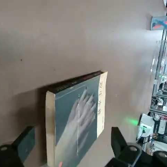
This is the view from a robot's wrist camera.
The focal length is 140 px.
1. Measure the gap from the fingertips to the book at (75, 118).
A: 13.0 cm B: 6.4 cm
B
